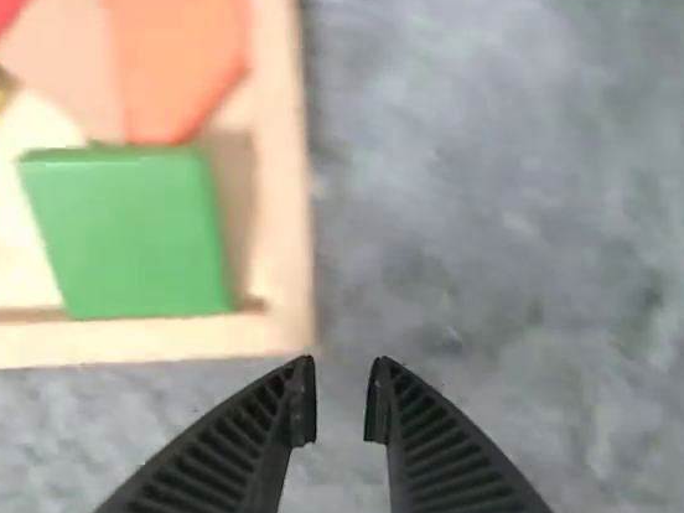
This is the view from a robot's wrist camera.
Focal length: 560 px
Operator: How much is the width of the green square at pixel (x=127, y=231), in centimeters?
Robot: 3.8
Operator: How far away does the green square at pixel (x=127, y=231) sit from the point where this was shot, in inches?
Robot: 4.7
